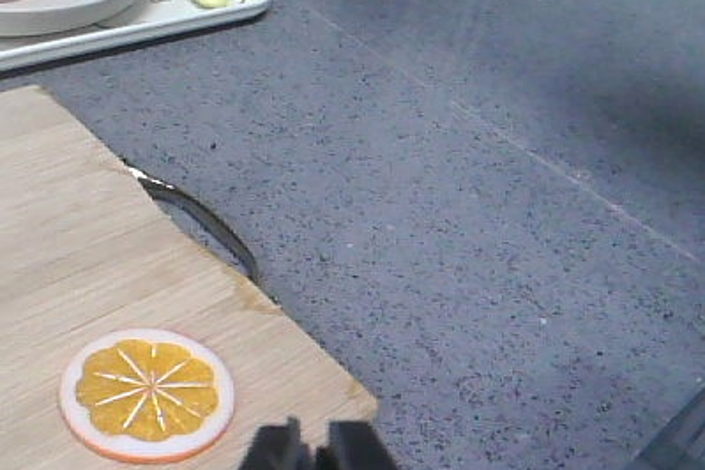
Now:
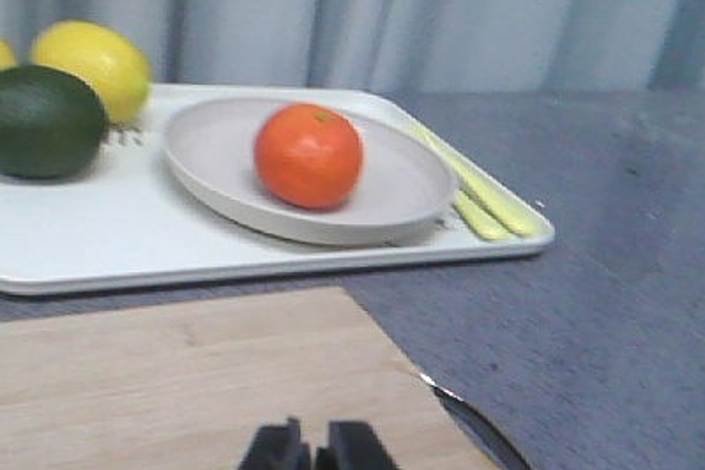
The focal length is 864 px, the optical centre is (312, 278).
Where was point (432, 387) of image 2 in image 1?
[141, 181]
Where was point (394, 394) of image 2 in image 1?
[100, 196]
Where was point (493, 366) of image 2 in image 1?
[213, 146]
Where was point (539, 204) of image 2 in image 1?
out of view
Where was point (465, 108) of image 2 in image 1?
out of view
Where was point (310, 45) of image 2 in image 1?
out of view
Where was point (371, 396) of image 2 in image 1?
[74, 202]
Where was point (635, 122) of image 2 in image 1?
out of view
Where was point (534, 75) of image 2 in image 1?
out of view
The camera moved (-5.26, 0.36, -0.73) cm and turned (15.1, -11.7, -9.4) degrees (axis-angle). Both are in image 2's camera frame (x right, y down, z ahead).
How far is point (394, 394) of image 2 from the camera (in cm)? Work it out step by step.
In image 1: (100, 196)
Lens distortion: small
With the camera's turn undone = (100, 196) rotated by (-15.1, 11.7, 9.4) degrees = (277, 406)
Parallax in x = 277 - 394 = -117 px
Pixels from centre = 277 - 312 = -35 px
Depth = (focal length * move right - pixels from centre * move ahead) / parallax = (864 * (-5.26) - (-35) * (-0.73)) / (-117) = (-4544.64 - 25.55) / (-117) = -4570.19 / (-117) = 39.1 cm
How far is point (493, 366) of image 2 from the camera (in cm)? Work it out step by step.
In image 1: (213, 146)
Lens distortion: small
With the camera's turn undone = (213, 146) rotated by (-15.1, 11.7, 9.4) degrees = (394, 375)
Parallax in x = 394 - 493 = -99 px
Pixels from centre = 394 - 312 = 82 px
Depth = (focal length * move right - pixels from centre * move ahead) / parallax = (864 * (-5.26) - 82 * (-0.73)) / (-99) = (-4544.64 - (-59.86)) / (-99) = -4484.78 / (-99) = 45.3 cm
